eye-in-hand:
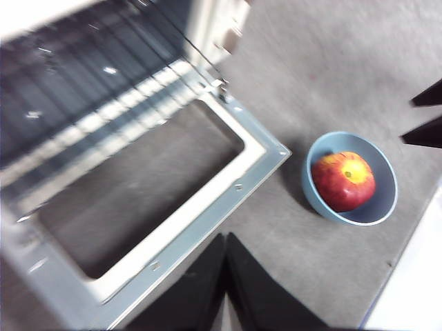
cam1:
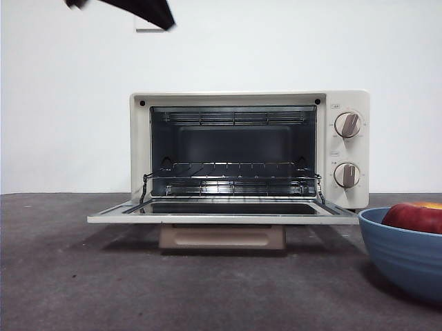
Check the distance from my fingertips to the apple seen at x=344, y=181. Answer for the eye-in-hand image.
approx. 27.9cm
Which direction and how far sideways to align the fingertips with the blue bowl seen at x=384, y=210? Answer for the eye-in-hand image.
19.0cm to the right
